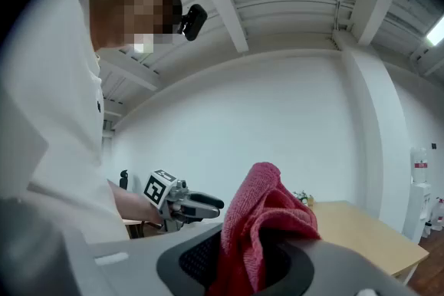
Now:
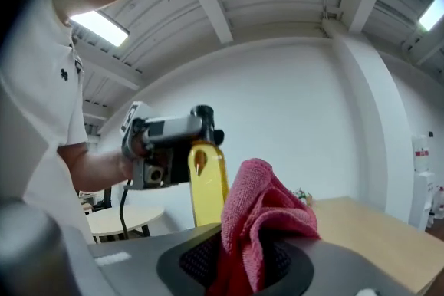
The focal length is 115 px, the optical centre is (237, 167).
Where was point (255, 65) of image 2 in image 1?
[268, 75]
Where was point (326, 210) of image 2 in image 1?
[325, 212]
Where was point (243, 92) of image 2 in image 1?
[257, 101]
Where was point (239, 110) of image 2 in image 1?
[253, 118]
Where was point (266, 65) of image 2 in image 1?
[278, 76]
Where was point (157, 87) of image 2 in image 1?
[174, 88]
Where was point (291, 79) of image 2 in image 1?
[301, 91]
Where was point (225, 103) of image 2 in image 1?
[237, 107]
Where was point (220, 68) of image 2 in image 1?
[235, 76]
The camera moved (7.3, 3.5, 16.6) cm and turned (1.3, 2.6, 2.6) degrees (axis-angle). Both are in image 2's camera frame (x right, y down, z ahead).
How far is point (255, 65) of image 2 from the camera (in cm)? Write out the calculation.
Match in image 1: (268, 75)
Lens distortion: too large to triangulate
Depth ≈ 104.2 cm
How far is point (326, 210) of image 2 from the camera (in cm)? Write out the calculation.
Match in image 1: (325, 212)
Lens distortion: too large to triangulate
Depth ≈ 68.0 cm
